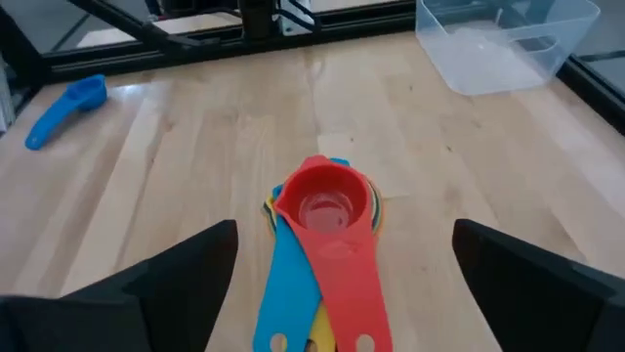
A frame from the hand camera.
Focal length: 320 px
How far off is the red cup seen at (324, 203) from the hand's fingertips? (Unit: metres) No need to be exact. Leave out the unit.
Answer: 0.12
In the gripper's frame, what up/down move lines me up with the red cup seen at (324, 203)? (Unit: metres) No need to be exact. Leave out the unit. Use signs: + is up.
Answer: -0.04
